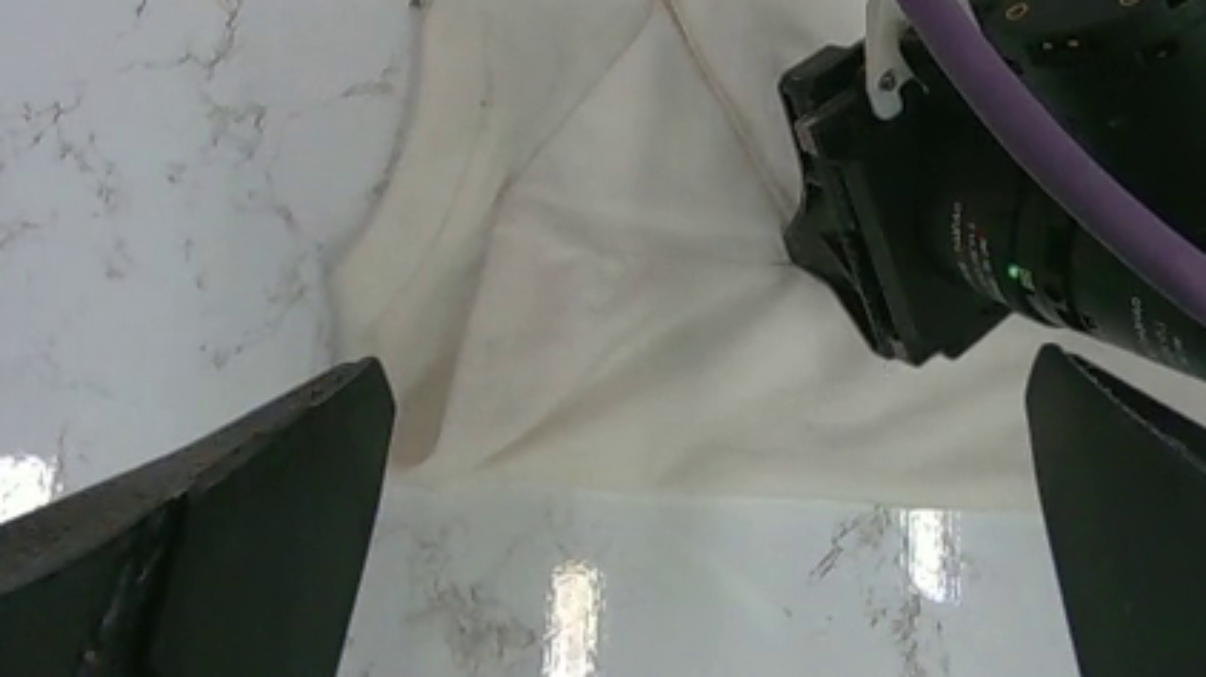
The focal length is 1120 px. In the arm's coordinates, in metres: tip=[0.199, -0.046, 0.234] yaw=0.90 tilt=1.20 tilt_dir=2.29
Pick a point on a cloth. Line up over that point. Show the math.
Cloth: pixel (575, 295)
Going straight down, the gripper lands at: (410, 491)
Offset right in the picture ≈ 0.050 m
Offset up in the picture ≈ 0.067 m
Picture right, in the arm's axes = (cos(yaw), sin(yaw)) = (cos(0.90), sin(0.90)) = (0.622, 0.783)
Picture up, in the arm's axes = (-sin(yaw), cos(yaw)) = (-0.783, 0.622)
Move = offset right × picture right + offset up × picture up = 0.050 × (0.622, 0.783) + 0.067 × (-0.783, 0.622) = (-0.021, 0.081) m
Target = tip + move = (0.199, -0.046) + (-0.021, 0.081) = (0.178, 0.035) m
Distance to move = √((-0.021)² + 0.081²) = 0.084 m
Already lined up (within 0.02 m)? 0.084 ≥ 0.02, so no
